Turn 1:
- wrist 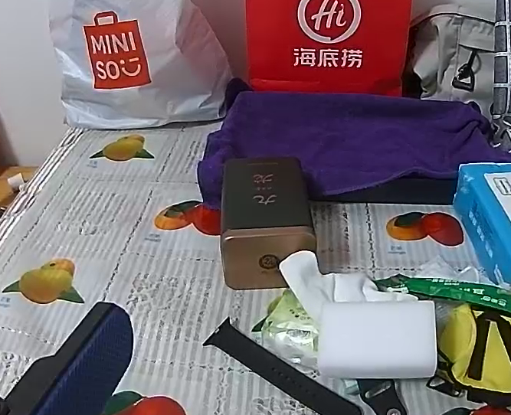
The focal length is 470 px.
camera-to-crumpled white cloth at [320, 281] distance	35.9 cm
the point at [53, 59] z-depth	77.5 cm
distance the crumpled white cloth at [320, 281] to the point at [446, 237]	18.0 cm
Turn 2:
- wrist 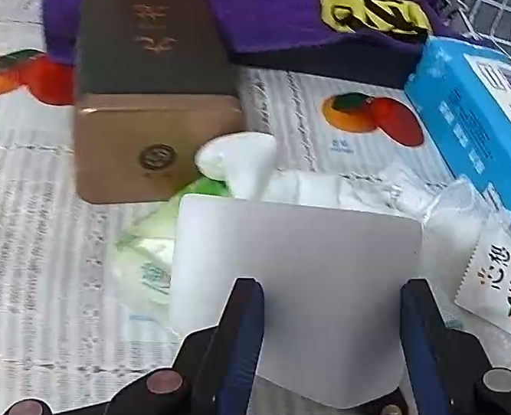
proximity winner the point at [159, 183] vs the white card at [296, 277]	the white card at [296, 277]
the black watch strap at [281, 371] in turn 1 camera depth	34.8 cm
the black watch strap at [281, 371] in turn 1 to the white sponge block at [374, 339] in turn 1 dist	8.5 cm
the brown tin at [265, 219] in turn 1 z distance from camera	40.0 cm
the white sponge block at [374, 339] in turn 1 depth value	30.1 cm
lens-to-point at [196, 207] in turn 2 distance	14.5 cm
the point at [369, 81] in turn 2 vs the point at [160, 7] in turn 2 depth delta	11.4 cm
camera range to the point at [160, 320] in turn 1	39.2 cm
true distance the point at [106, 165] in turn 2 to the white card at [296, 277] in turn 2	12.1 cm
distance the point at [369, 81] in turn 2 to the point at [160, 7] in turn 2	18.5 cm
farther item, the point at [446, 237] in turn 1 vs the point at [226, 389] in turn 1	the point at [446, 237] in turn 1
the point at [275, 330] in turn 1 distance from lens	35.2 cm
